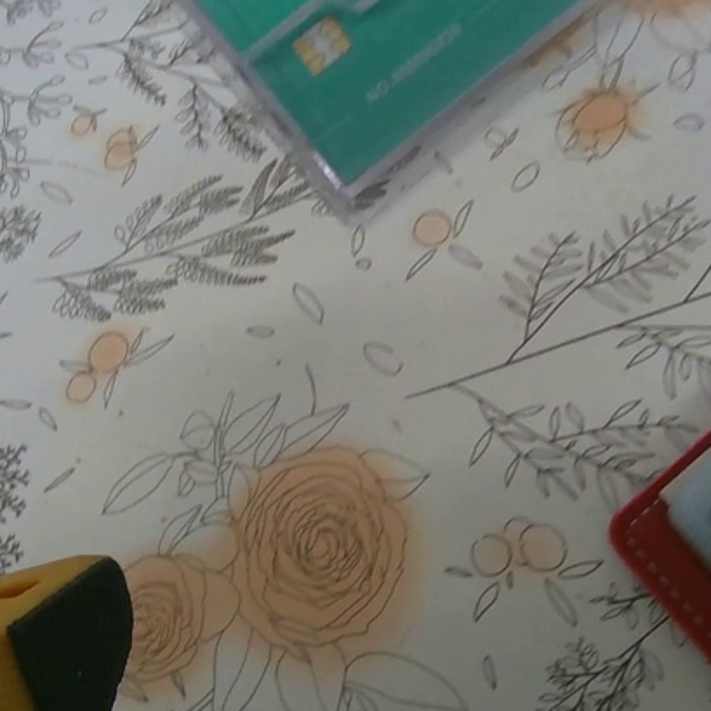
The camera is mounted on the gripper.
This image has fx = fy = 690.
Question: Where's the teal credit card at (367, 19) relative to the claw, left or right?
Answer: left

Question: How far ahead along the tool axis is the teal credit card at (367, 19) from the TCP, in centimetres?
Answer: 9.5 cm

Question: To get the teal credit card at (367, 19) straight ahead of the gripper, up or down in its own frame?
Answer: up

